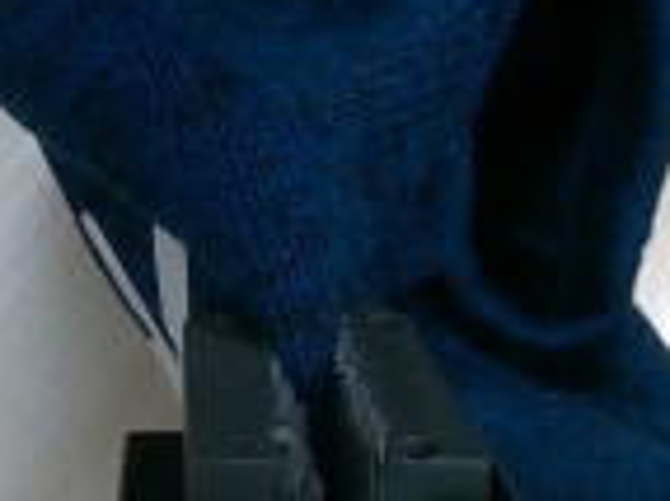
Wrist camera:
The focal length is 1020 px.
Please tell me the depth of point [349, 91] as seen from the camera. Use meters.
0.114 m.
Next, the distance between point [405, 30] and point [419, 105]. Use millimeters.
Around 9 mm, point to point.
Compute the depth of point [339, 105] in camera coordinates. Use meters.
It's about 0.112 m away.
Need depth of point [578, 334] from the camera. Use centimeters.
The camera is 18.1 cm from point [578, 334].
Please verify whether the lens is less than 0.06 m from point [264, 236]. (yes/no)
No.
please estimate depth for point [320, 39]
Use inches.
It's about 4.8 in away.
